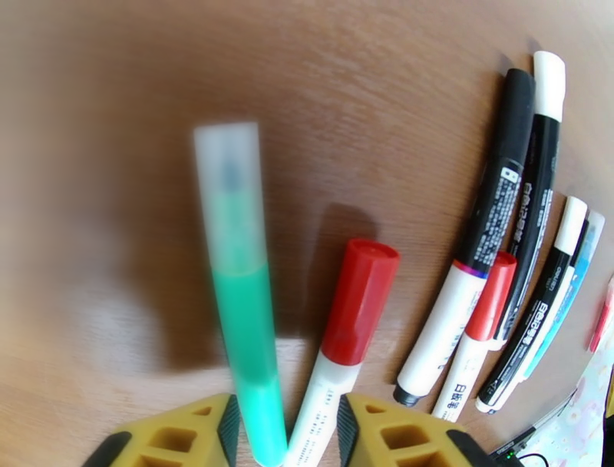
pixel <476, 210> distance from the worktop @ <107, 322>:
130 millimetres
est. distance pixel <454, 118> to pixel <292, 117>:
58 millimetres
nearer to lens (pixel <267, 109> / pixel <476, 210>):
Pixel <267, 109>
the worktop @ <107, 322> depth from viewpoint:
87 millimetres
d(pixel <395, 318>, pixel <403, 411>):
48 millimetres
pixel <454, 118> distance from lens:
94 millimetres
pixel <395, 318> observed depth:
116 millimetres
